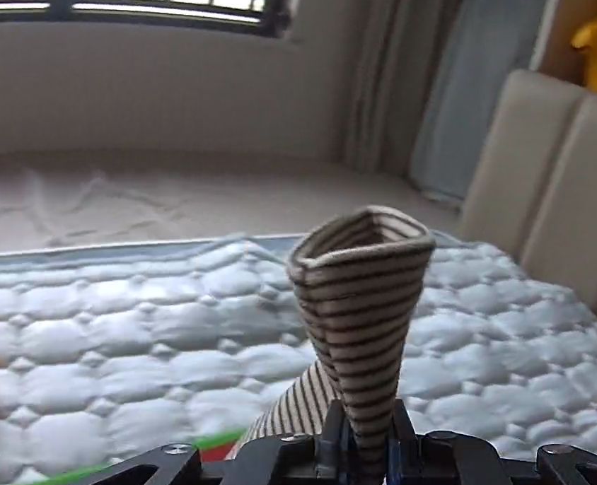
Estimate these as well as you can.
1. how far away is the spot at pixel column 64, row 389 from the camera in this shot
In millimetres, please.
Around 366 millimetres.
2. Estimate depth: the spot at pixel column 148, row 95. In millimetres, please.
Depth: 1365 millimetres.
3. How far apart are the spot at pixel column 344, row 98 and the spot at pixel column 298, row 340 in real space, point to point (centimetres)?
approx 130.4 centimetres
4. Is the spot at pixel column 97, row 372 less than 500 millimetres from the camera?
Yes.
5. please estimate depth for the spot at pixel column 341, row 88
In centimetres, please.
About 163.0 centimetres from the camera.
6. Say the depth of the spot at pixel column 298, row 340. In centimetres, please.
It's 48.2 centimetres away.
